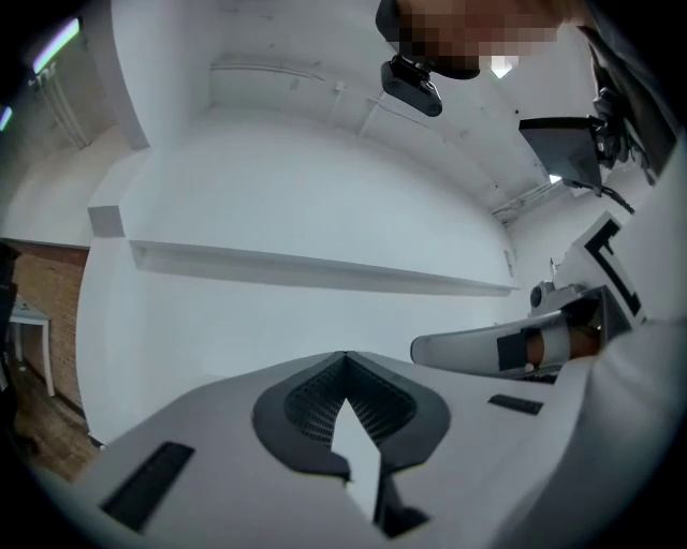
- point <453, 163>-point <205, 282> closer to camera: point <205, 282>
- point <491, 303> camera distance: 1.89 meters
- point <351, 127> to point <205, 282> dist: 2.00 meters
- depth reading for point <351, 127>: 1.41 meters
- straight-line distance point <326, 162> to point <438, 227>: 1.22 meters
- point <438, 227> depth from viewpoint: 1.47 meters
- point <326, 162> camera range: 1.15 meters
